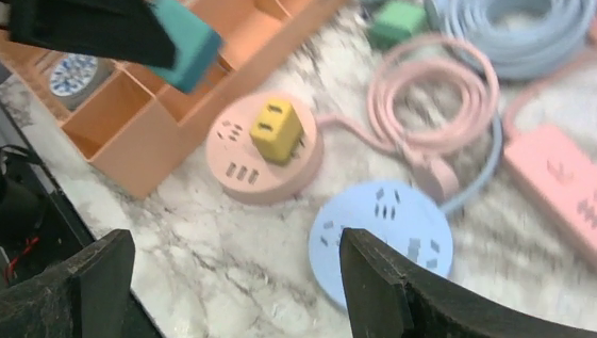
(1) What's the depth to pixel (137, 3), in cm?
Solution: 22.8 cm
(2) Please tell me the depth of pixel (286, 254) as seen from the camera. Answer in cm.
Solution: 40.1 cm
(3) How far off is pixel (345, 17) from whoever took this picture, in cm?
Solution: 51.1 cm
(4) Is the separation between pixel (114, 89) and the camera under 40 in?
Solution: Yes
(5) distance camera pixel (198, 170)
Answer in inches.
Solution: 18.3 in
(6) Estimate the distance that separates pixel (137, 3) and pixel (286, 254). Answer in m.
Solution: 0.244 m
